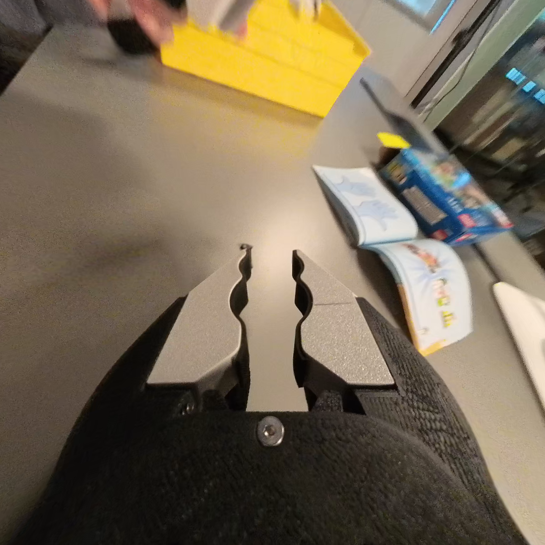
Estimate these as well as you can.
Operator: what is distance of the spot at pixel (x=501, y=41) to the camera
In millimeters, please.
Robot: 2294 mm
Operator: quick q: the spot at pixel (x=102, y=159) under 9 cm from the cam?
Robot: no
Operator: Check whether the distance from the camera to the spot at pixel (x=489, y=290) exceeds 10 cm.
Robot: yes
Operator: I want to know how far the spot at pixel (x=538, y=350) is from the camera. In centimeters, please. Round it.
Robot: 28 cm
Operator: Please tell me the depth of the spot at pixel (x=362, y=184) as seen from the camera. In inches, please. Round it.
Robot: 13 in
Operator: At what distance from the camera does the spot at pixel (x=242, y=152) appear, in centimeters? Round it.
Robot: 28 cm
